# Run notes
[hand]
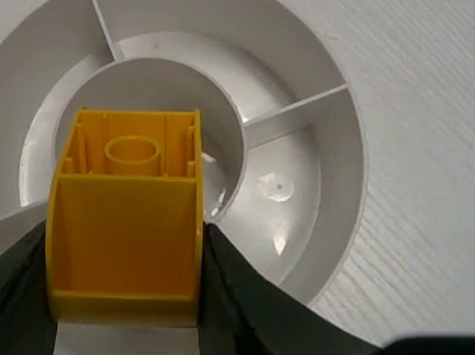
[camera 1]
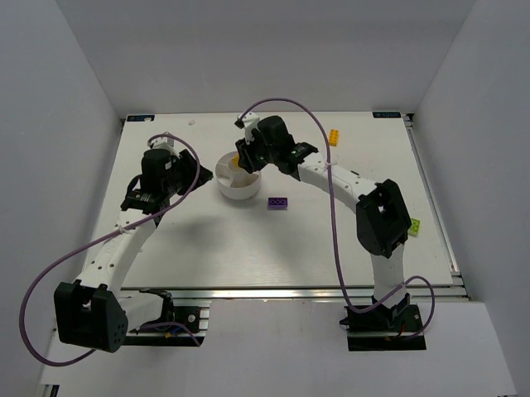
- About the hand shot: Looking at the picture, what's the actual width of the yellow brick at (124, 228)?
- About 3.2 centimeters
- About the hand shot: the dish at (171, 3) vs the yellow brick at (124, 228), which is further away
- The dish
